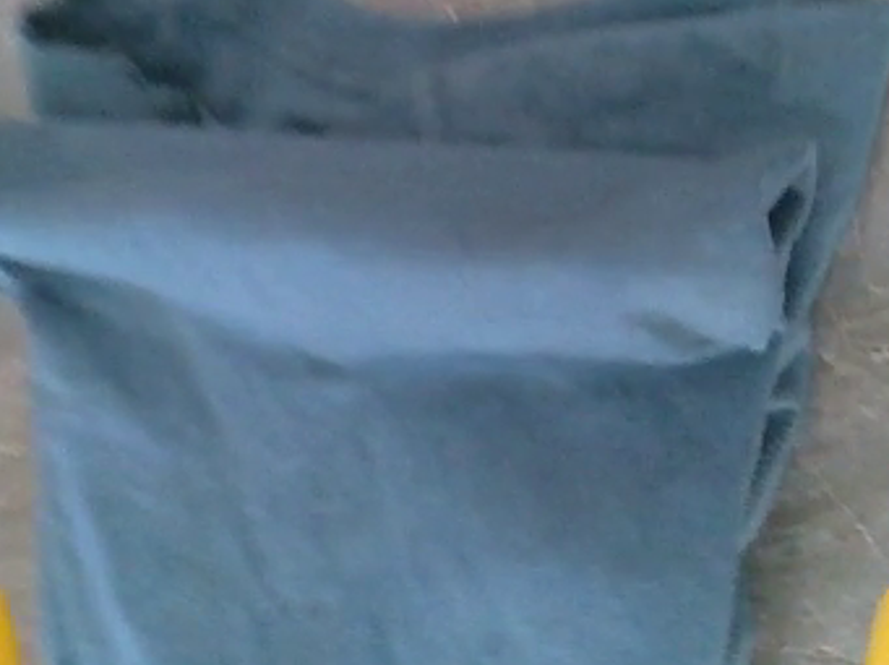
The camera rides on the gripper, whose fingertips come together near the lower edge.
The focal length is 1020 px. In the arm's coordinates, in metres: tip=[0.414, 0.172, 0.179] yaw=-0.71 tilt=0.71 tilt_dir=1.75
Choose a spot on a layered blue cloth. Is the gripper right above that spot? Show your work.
Layered blue cloth: pixel (418, 314)
Spot straight below the gripper: (835, 390)
Gap right in the picture ≈ -0.068 m
Gap up in the picture ≈ 0.019 m
Picture right, in the arm's axes = (cos(yaw), sin(yaw)) = (cos(-0.71), sin(-0.71)) = (0.758, -0.652)
Picture up, in the arm's axes = (-sin(yaw), cos(yaw)) = (0.652, 0.758)
Move = gap right × picture right + gap up × picture up = -0.068 × (0.758, -0.652) + 0.019 × (0.652, 0.758) = (-0.039, 0.059) m
Goal = tip + move = (0.414, 0.172) + (-0.039, 0.059) = (0.375, 0.231) m
Length of the move = √((-0.039)² + 0.059²) = 0.071 m
Lined up (within 0.02 m)? 0.071 ≥ 0.02, so no
